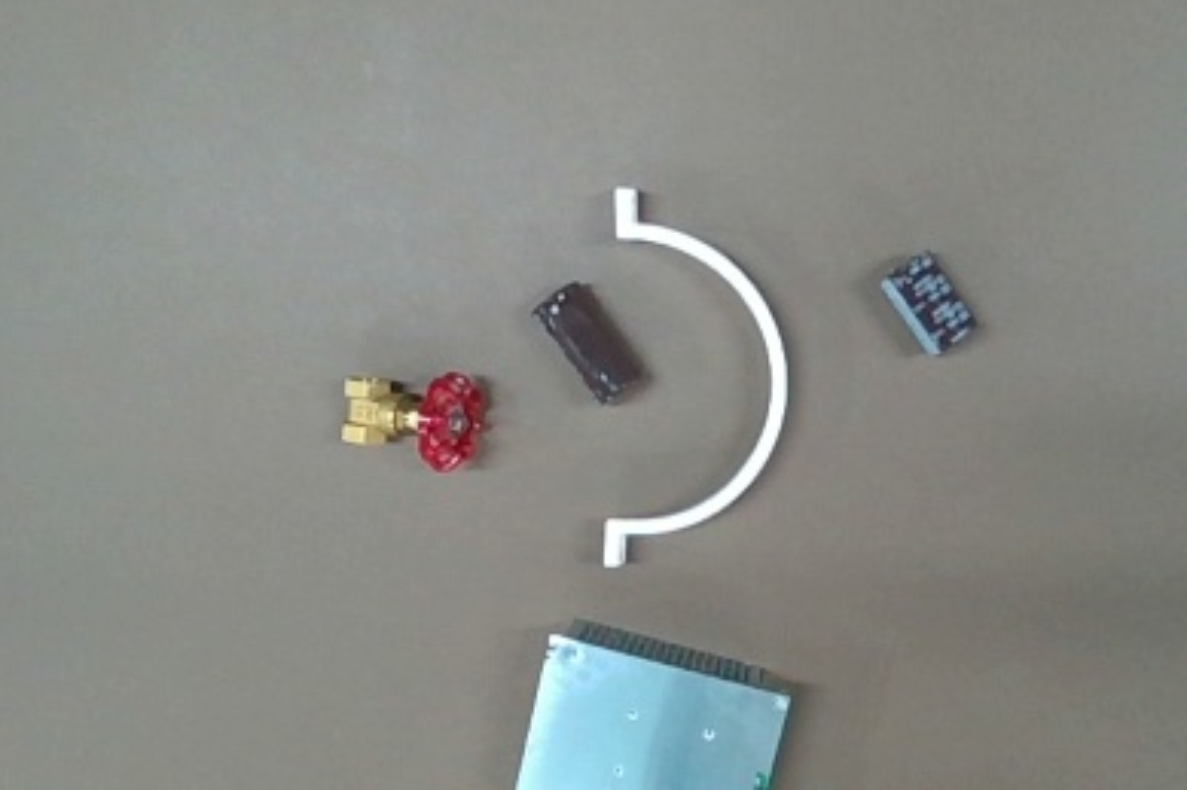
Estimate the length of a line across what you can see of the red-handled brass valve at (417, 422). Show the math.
Actual size ≈ 7.3 cm
Opposite edges: (346, 422), (483, 422)
Size in pixels = 483 - 346 = 137 px
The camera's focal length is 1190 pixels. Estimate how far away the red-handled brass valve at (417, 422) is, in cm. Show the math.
Depth = focal length * actual size / size in pixels = 1190 * 7.3 / 137 = 63.4 cm
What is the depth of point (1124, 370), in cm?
61.4
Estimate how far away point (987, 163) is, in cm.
60.5
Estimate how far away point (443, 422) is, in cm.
61.9
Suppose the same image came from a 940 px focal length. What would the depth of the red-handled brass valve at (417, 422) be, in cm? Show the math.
Depth = focal length * actual size / size in pixels = 940 * 7.3 / 137 = 50.1 cm
